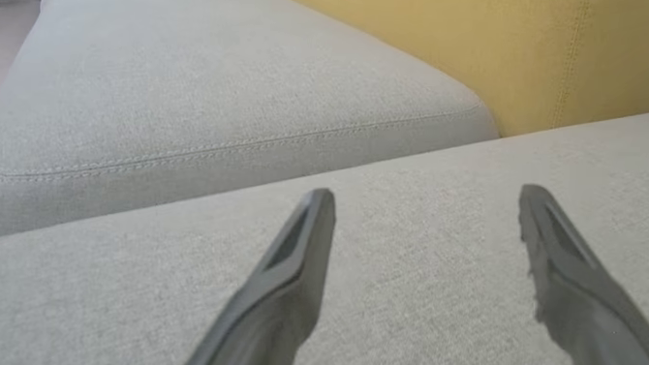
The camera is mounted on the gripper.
Is the camera more than 20 centimeters away from pixel (x=61, y=123)? Yes or no? yes
From this vantage point, how far off is pixel (x=75, y=178)? 43 centimeters
What's the front-to-back distance from pixel (x=293, y=288) to pixel (x=362, y=118), relative to the camera? 43 centimeters
Tell which is farther away: pixel (x=574, y=252) or pixel (x=440, y=251). pixel (x=440, y=251)
Find the distance between pixel (x=122, y=261) and the camera. 24 centimeters
Could you tell me how far apart pixel (x=75, y=178) and pixel (x=122, y=261) really are? 22 centimeters
